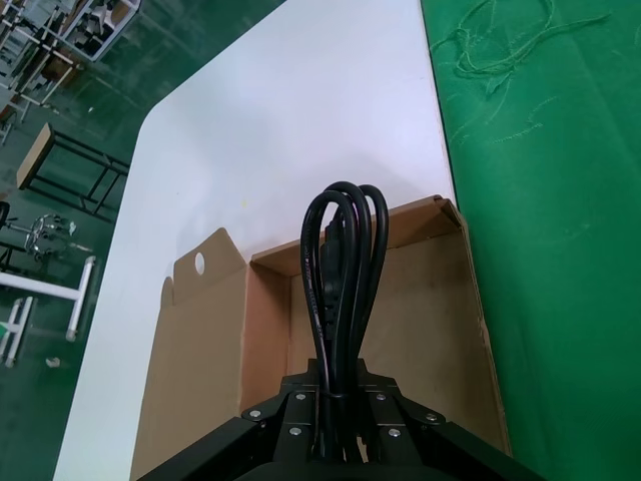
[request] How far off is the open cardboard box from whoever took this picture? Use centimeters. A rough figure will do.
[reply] Approx. 32cm.
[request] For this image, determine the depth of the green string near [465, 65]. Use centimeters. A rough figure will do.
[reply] Approx. 34cm.
